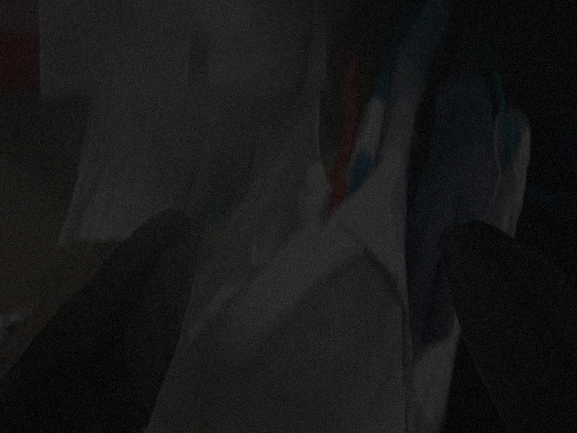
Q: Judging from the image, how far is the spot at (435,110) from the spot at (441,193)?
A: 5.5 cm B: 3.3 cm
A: A
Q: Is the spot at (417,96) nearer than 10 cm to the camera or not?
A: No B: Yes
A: A
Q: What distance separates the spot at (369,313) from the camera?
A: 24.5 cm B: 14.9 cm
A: B
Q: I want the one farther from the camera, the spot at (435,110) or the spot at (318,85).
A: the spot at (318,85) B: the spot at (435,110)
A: A
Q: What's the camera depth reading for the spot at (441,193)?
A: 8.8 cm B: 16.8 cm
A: B
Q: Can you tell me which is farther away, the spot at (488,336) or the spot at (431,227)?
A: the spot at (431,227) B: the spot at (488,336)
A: A
